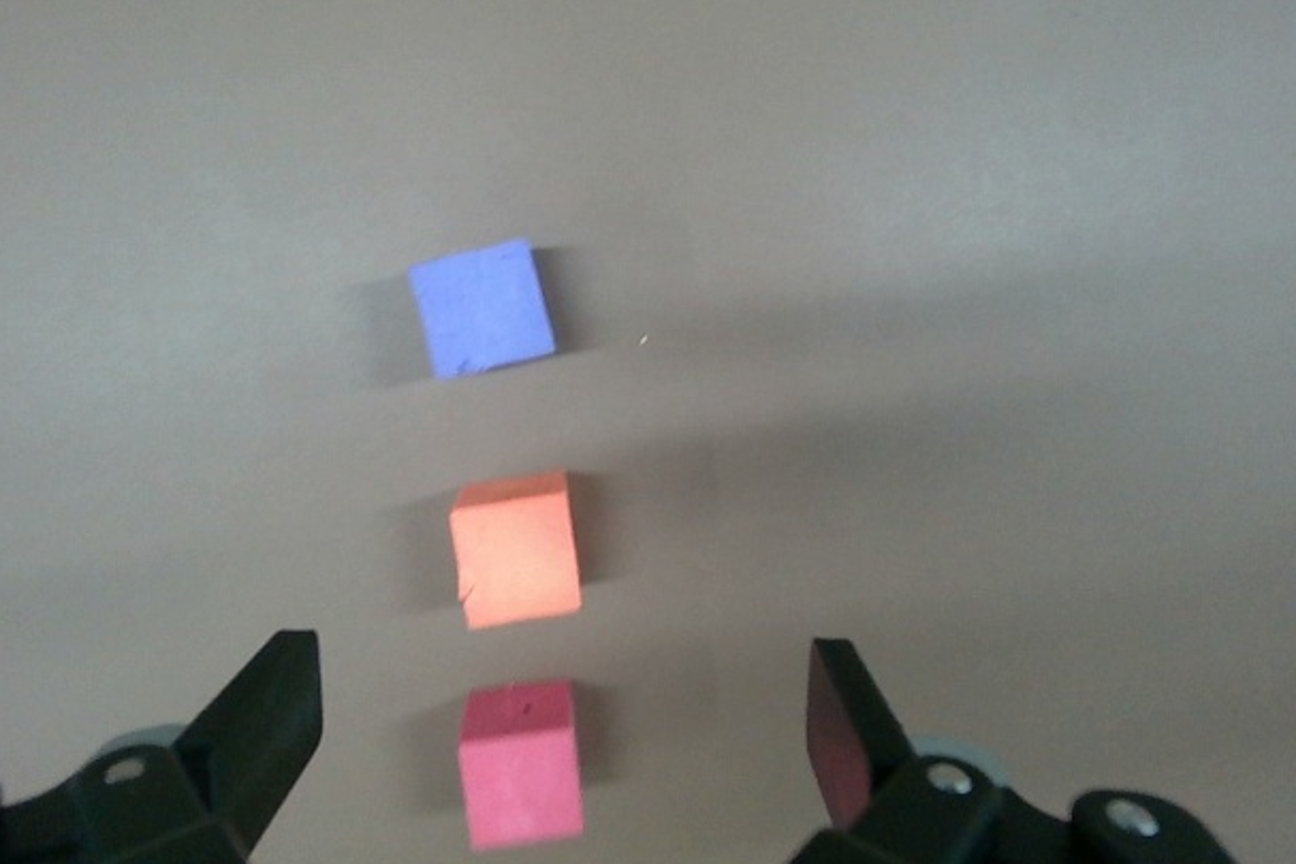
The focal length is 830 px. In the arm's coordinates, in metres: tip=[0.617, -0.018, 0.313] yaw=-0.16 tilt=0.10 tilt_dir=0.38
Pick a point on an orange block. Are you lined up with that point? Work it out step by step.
Orange block: at (511, 523)
Where the gripper would land: (555, 459)
Gap right in the image ≈ -0.024 m
Gap up in the image ≈ -0.023 m
Image right, in the arm's axes = (cos(yaw), sin(yaw)) = (cos(-0.16), sin(-0.16)) = (0.987, -0.159)
Image up, in the arm's axes = (-sin(yaw), cos(yaw)) = (0.159, 0.987)
Move = gap right × image right + gap up × image up = -0.024 × (0.987, -0.159) + (-0.023) × (0.159, 0.987) = (-0.027, -0.019) m
Target = tip + move = (0.617, -0.018) + (-0.027, -0.019) = (0.590, -0.037) m
Distance to move = √((-0.027)² + (-0.019)²) = 0.033 m
Lined up (within 0.02 m)? 0.033 ≥ 0.02, so no
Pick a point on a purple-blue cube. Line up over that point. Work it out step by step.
Purple-blue cube: at (481, 308)
Where the gripper would land: (555, 459)
Gap right in the image ≈ -0.036 m
Gap up in the image ≈ 0.086 m
Image right, in the arm's axes = (cos(yaw), sin(yaw)) = (cos(-0.16), sin(-0.16)) = (0.987, -0.159)
Image up, in the arm's axes = (-sin(yaw), cos(yaw)) = (0.159, 0.987)
Move = gap right × image right + gap up × image up = -0.036 × (0.987, -0.159) + 0.086 × (0.159, 0.987) = (-0.022, 0.091) m
Target = tip + move = (0.617, -0.018) + (-0.022, 0.091) = (0.595, 0.073) m
Distance to move = √((-0.022)² + 0.091²) = 0.094 m
Lined up already (within 0.02 m)? 0.094 ≥ 0.02, so no
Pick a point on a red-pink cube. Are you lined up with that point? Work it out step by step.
Red-pink cube: at (519, 756)
Where the gripper would land: (555, 459)
Gap right in the image ≈ -0.022 m
Gap up in the image ≈ -0.149 m
Image right, in the arm's axes = (cos(yaw), sin(yaw)) = (cos(-0.16), sin(-0.16)) = (0.987, -0.159)
Image up, in the arm's axes = (-sin(yaw), cos(yaw)) = (0.159, 0.987)
Move = gap right × image right + gap up × image up = -0.022 × (0.987, -0.159) + (-0.149) × (0.159, 0.987) = (-0.045, -0.144) m
Target = tip + move = (0.617, -0.018) + (-0.045, -0.144) = (0.572, -0.162) m
Distance to move = √((-0.045)² + (-0.144)²) = 0.151 m
Lined up (within 0.02 m)? 0.151 ≥ 0.02, so no
